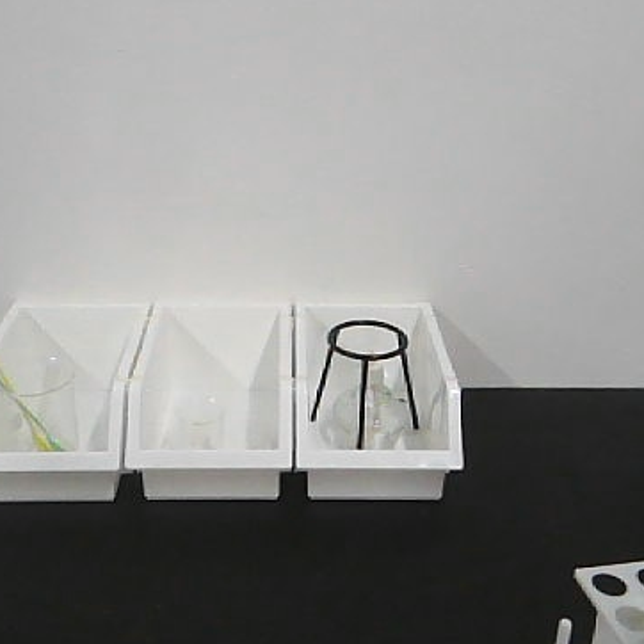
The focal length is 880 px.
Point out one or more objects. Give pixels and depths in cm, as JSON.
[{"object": "clear glass flask", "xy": [386, 429], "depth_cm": 91.1}, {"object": "small clear glass beaker", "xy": [201, 413], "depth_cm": 96.9}, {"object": "clear beaker with yellow stick", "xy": [45, 402], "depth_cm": 98.5}]
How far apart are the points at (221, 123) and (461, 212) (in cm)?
27.3
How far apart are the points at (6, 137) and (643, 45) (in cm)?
66.0
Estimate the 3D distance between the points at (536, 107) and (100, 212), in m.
0.47
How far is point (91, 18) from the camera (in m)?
0.87
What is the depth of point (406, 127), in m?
0.91
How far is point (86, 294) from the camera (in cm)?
98.3
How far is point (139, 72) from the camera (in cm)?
88.4
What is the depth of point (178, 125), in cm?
90.7
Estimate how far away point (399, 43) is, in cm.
87.4
